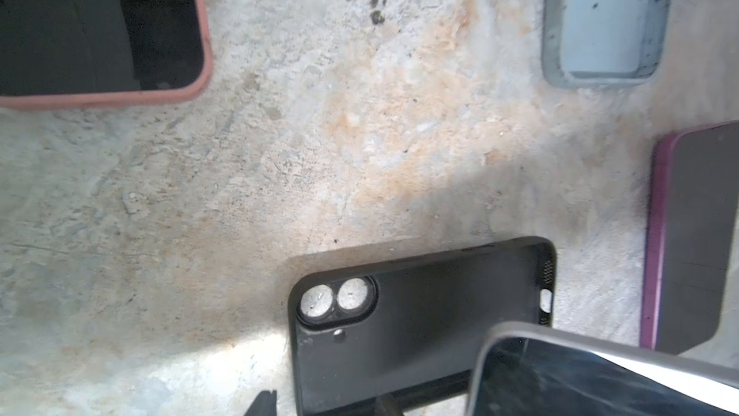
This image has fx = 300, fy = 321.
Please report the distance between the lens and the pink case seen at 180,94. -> 10.2 cm
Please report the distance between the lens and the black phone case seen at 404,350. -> 15.3 cm
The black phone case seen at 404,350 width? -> 7.7 cm
